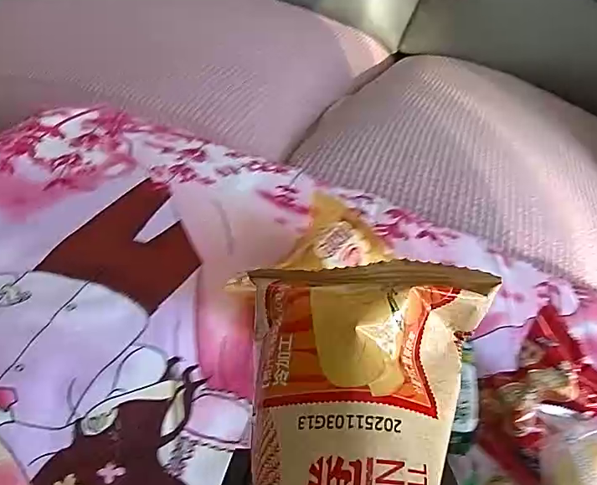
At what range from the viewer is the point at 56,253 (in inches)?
10.97

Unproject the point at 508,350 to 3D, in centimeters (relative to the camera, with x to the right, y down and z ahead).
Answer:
(13.3, 6.5, 30.0)

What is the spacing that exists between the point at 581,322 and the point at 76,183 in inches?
14.77

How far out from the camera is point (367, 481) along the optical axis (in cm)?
8.5

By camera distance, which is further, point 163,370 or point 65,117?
point 65,117

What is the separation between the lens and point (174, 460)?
0.688 feet

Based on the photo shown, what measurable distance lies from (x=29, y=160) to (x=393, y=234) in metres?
0.278

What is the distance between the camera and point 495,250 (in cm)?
38.6

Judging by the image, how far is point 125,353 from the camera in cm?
24.0

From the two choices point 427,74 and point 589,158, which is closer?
point 589,158

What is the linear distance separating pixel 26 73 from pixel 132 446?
1.680 feet

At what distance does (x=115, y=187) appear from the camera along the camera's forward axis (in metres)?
0.341

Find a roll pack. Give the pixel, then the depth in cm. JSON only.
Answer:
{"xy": [353, 442], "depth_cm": 8.8}

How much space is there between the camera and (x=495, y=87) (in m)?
0.715

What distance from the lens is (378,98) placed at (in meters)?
0.605

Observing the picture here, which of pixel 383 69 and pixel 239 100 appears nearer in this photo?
pixel 239 100

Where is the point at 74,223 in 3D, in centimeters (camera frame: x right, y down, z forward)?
(-14.0, -1.6, 30.2)

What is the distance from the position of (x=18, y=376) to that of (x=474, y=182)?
0.402 metres
